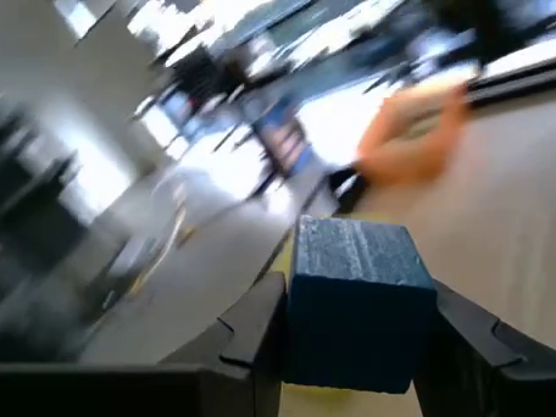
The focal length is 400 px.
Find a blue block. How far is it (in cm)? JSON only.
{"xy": [361, 300], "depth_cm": 7.7}
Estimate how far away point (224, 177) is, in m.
3.834
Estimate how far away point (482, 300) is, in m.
0.363
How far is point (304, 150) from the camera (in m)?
3.091
